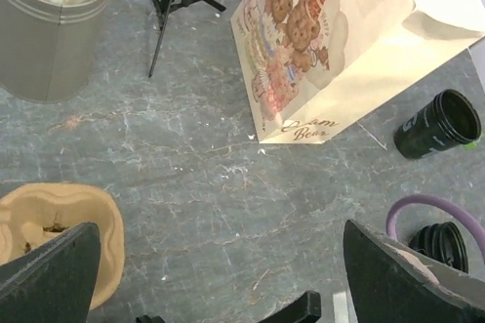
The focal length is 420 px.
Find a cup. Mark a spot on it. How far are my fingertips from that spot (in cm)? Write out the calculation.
Where the fingertips would meet: at (219, 231), depth ≈ 14.9 cm
Cup: at (444, 128), depth ≈ 61.4 cm
Forward = object depth - fingertip depth = 61.4 - 14.9 = 46.5 cm
Right of the fingertips ≈ 32.3 cm
Down from the fingertips ≈ -9.3 cm
Straight-line distance = √(forward² + right² + down²) = √(46.5² + 32.3² + (-9.3)²) = 57.4 cm
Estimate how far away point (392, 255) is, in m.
0.11
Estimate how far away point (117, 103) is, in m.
0.50
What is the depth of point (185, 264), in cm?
46.8
